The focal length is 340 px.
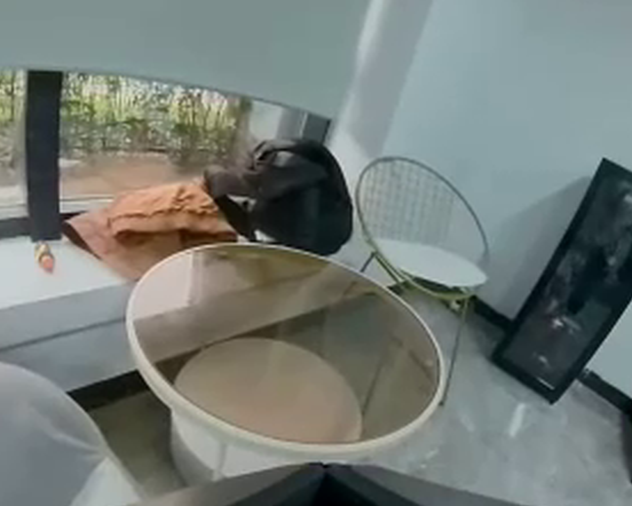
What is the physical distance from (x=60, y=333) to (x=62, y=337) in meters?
0.019

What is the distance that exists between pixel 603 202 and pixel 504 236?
0.695 m

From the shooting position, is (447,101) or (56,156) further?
(447,101)

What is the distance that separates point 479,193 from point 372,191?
3.551ft

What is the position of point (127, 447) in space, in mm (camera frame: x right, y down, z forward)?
(-472, 468, 706)

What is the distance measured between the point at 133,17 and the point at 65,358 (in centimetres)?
75.9

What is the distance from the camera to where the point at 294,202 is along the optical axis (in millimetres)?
982

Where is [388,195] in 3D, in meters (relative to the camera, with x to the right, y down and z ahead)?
(0.256, -0.207, 1.225)

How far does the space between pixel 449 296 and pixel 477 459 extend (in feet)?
1.861

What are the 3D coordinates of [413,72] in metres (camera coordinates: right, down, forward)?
(0.316, -0.604, 1.081)

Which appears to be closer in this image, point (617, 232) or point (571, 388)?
point (617, 232)

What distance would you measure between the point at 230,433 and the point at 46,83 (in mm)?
781

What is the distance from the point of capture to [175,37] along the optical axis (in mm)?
720

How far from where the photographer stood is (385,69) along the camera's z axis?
1112 millimetres

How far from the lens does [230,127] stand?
4.071 ft

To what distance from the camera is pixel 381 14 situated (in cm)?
109.0

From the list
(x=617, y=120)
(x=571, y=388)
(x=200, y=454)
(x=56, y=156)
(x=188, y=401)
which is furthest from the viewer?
(x=571, y=388)

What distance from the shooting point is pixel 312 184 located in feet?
3.181

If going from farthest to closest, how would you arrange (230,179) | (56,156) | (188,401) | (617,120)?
1. (617,120)
2. (230,179)
3. (56,156)
4. (188,401)

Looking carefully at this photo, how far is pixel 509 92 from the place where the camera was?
1737mm

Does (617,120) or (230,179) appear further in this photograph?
(617,120)

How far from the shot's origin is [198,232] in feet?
2.712

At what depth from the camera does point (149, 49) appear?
2.275 ft
